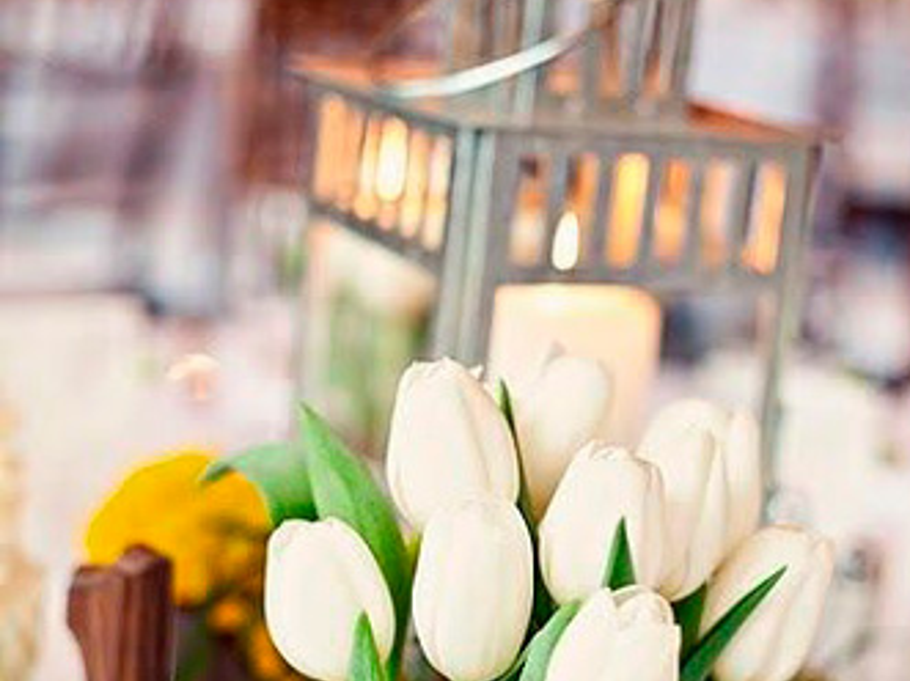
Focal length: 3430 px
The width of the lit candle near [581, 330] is 0.07 m.
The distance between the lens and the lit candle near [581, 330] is 1.39 m.
